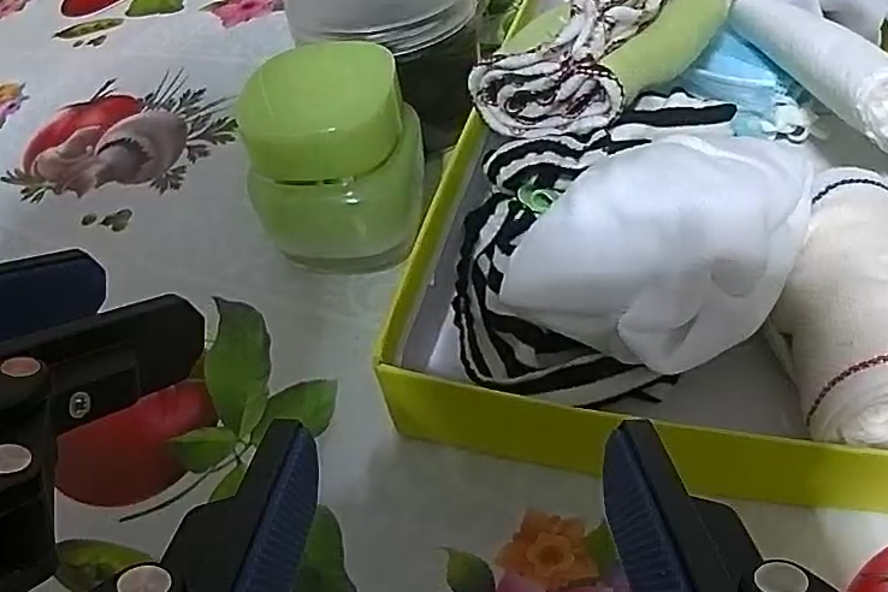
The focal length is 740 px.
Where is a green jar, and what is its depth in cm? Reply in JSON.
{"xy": [327, 132], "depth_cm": 20.2}
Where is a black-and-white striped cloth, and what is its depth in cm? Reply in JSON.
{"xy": [515, 355], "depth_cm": 19.4}
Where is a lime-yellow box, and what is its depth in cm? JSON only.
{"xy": [729, 463], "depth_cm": 16.2}
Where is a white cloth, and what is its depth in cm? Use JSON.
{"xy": [669, 246], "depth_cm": 15.4}
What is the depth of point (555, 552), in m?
0.173
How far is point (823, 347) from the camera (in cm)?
15.7
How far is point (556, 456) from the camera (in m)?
0.182
